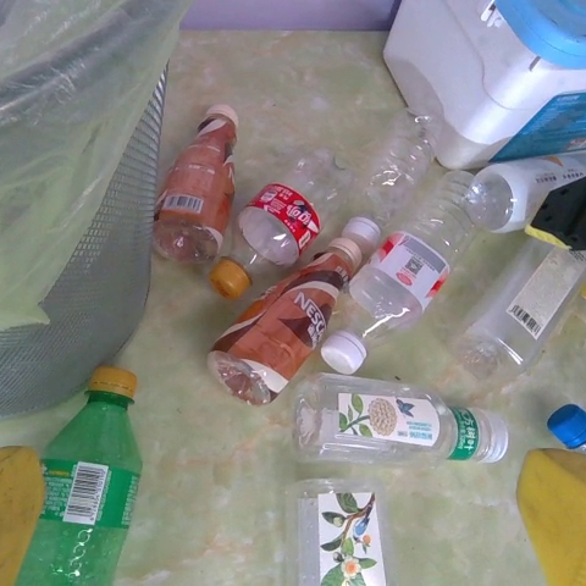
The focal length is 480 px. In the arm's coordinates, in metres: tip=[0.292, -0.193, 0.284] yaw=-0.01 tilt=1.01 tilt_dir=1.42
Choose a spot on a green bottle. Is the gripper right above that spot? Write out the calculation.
Green bottle: at (83, 487)
Where the gripper would land: (189, 514)
Error right in the image ≈ -0.064 m
Error up in the image ≈ 0.008 m
Image right, in the arm's axes = (cos(yaw), sin(yaw)) = (cos(-0.01), sin(-0.01)) = (1.000, -0.010)
Image up, in the arm's axes = (-sin(yaw), cos(yaw)) = (0.010, 1.000)
Move = error right · image right + error up · image up = -0.064 · (1.000, -0.010) + 0.008 · (0.010, 1.000) = (-0.064, 0.009) m
Target = tip + move = (0.292, -0.193) + (-0.064, 0.009) = (0.228, -0.184) m
Distance to move = √((-0.064)² + 0.009²) = 0.065 m
Lined up (within 0.02 m)? 0.065 ≥ 0.02, so no
